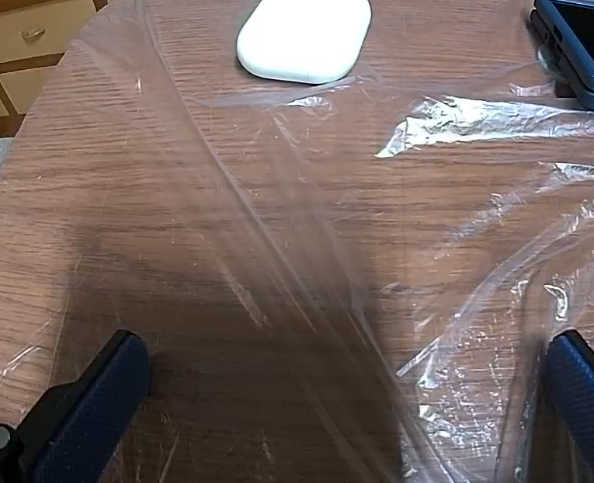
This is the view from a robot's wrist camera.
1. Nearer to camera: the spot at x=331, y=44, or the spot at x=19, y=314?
the spot at x=19, y=314
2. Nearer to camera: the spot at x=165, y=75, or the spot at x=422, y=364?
the spot at x=422, y=364
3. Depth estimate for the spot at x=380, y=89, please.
160 mm
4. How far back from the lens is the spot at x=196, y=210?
139 mm
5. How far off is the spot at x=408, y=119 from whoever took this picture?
151 mm
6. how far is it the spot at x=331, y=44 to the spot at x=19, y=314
136 mm
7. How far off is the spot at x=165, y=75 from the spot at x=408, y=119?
95 mm
